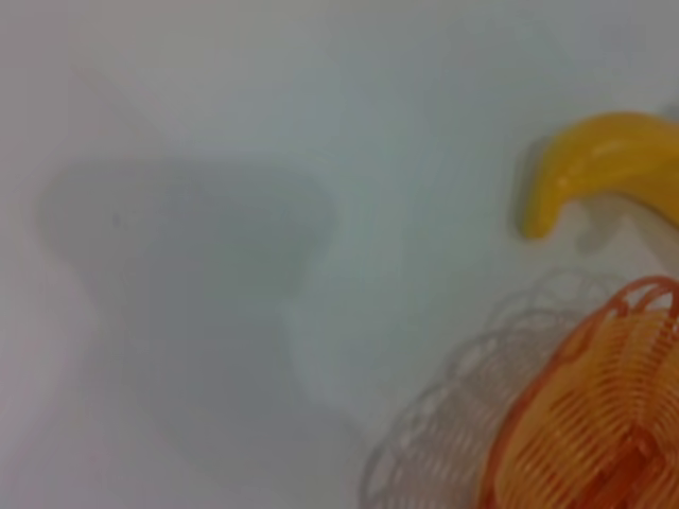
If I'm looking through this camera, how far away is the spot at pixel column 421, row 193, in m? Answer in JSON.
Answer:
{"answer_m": 0.289}
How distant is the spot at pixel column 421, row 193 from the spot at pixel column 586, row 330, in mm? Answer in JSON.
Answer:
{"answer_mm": 90}
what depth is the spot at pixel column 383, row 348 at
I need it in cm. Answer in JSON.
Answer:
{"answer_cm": 24.8}
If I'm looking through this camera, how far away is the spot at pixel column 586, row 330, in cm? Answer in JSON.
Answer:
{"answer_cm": 24.8}
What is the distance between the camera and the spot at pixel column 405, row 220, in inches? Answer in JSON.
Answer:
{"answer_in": 11.0}
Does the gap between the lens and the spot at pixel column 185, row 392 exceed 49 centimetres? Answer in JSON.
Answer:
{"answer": false}
